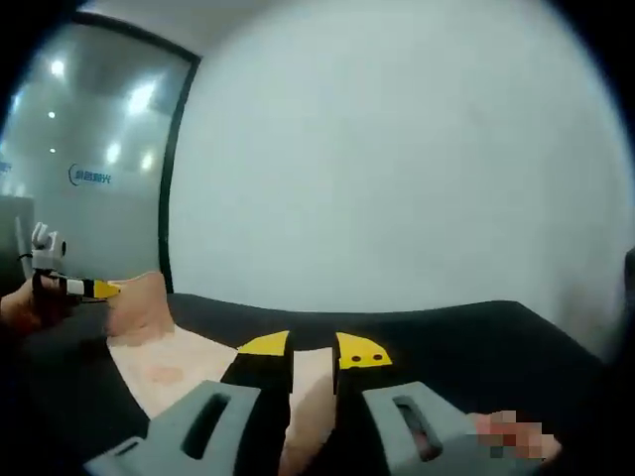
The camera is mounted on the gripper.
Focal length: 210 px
Question: Which has more distance from the camera: point (420, 87) or point (266, 111)?
Answer: Point (266, 111)

Question: Could you check which is nearer to the camera, point (315, 113) or point (382, 273)?
Answer: Point (382, 273)

Question: how far between point (377, 386) and point (431, 197)
(in centimeters) No need to be exact.
Answer: ~41 centimetres

Question: How distant is point (241, 161) from point (382, 273) in centimeters? No need to be exact.
Answer: ~54 centimetres

Question: Give the depth of point (241, 161) relative to the camera. (in centimeters) No need to be exact.
Answer: ~62 centimetres

